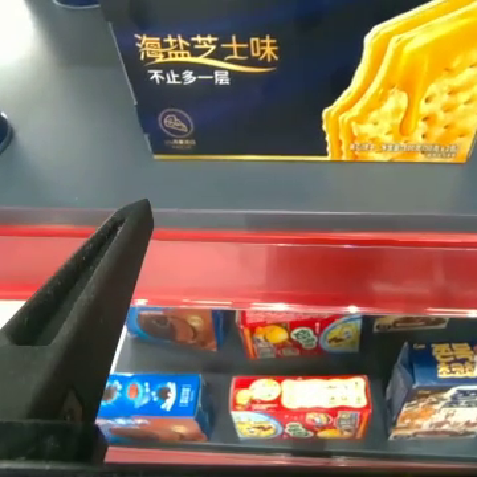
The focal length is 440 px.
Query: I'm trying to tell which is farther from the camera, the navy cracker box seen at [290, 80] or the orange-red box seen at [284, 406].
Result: the orange-red box
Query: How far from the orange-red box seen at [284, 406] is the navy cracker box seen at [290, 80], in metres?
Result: 0.341 metres
